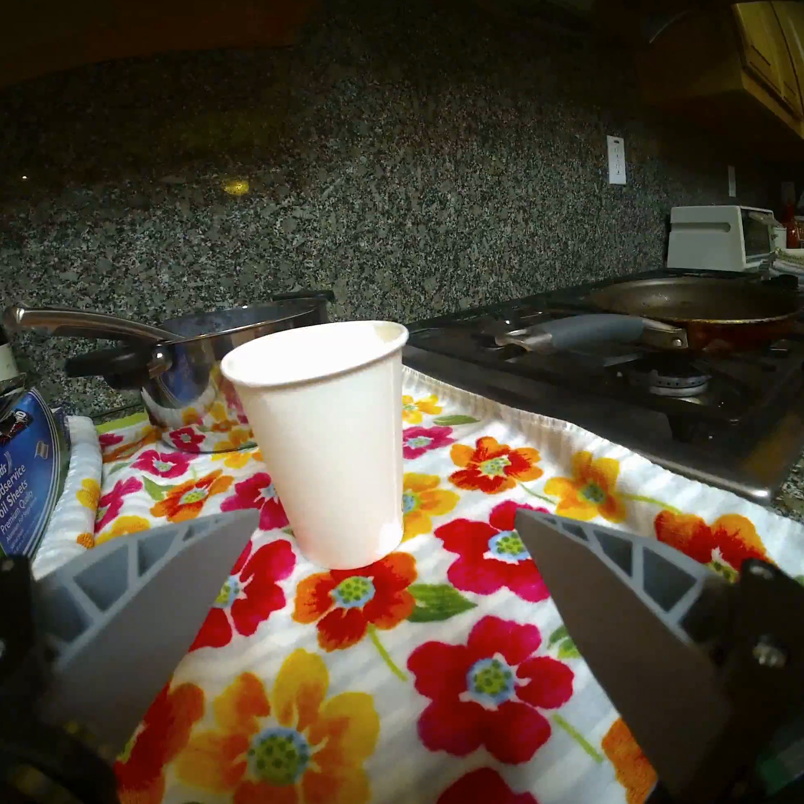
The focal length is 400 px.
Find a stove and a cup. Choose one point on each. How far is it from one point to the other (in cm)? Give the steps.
Stove: pixel (728, 420), depth ≈ 22.2 cm
Cup: pixel (318, 389), depth ≈ 14.7 cm
Gap in the image plane ≈ 23.9 cm
Depth gap = 22.2 - 14.7 = 7.5 cm
Total distance = √(gap in the image plane² + depth gap²) = √(23.9² + 7.5²) = 25.0 cm
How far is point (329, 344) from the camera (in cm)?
21.2
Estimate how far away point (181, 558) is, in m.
0.082
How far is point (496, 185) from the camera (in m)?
0.714
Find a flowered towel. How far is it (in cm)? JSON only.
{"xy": [413, 681], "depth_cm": 13.0}
